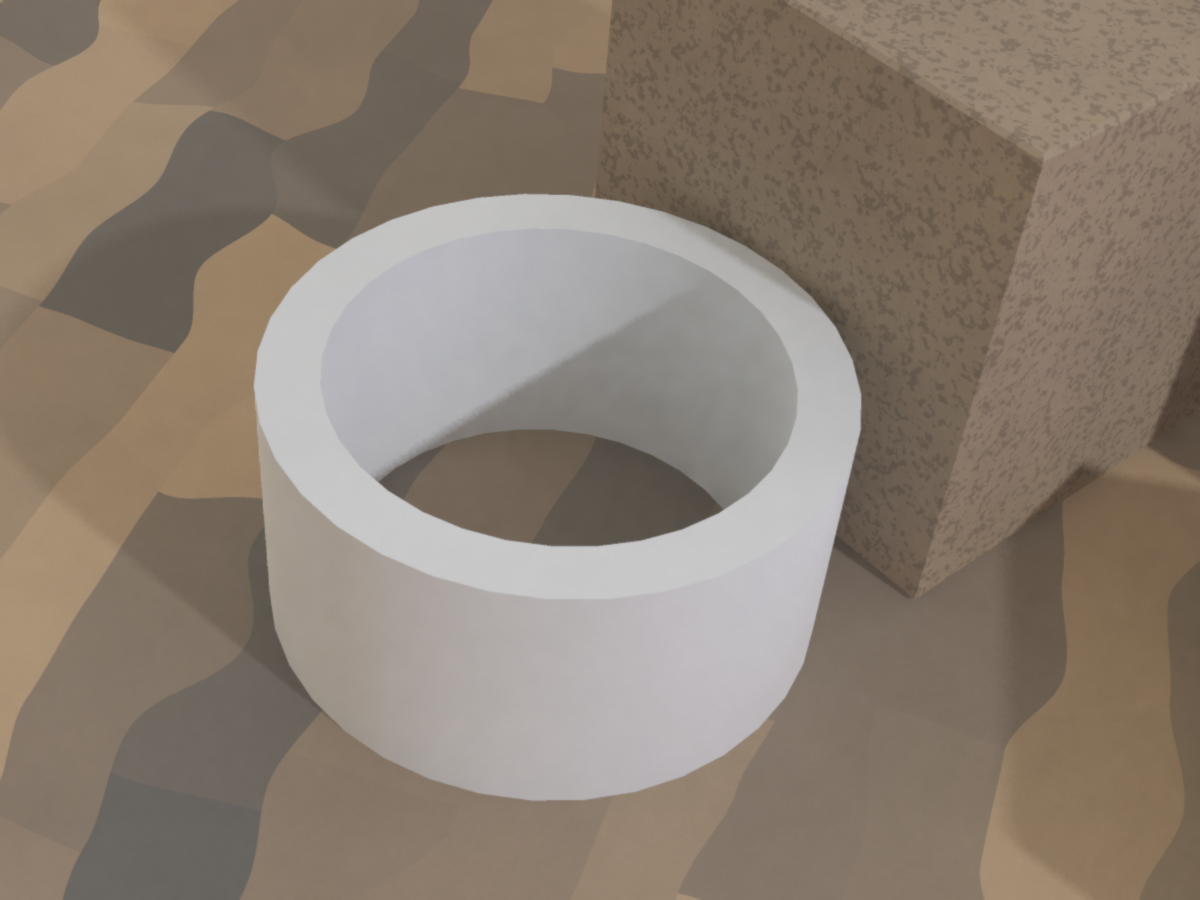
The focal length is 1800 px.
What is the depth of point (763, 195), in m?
0.31
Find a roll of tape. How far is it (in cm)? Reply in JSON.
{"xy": [533, 622], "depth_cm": 25.6}
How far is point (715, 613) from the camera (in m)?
0.26
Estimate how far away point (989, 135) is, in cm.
26.3
